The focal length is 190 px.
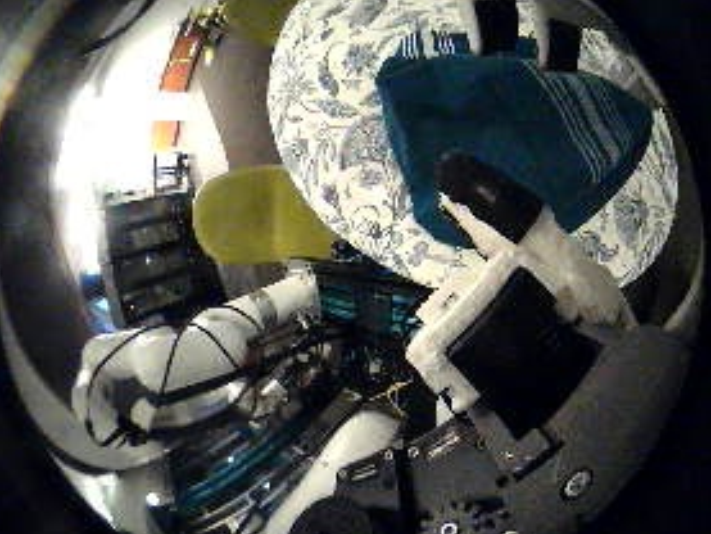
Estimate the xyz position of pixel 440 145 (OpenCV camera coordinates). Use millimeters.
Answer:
(92, -130, 178)

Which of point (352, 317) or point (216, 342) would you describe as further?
point (352, 317)

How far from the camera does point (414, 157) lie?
205 mm

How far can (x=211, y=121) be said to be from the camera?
1.966 metres

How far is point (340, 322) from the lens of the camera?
521 millimetres

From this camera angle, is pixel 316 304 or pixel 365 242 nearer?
pixel 365 242

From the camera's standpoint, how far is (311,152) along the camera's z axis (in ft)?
1.106

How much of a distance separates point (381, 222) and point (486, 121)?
0.202 m

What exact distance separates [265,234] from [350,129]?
31.21 inches

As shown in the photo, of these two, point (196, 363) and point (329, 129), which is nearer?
point (196, 363)

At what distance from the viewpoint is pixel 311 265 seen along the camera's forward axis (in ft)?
1.668

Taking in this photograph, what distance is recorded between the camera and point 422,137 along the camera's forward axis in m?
0.182

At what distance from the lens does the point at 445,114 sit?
151mm

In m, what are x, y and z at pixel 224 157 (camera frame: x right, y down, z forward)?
(-1.593, -1.322, 1.887)

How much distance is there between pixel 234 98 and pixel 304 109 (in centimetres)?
254.1

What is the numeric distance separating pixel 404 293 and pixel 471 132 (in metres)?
0.300

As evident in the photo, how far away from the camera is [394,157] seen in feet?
0.852

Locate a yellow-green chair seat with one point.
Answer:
(263, 214)
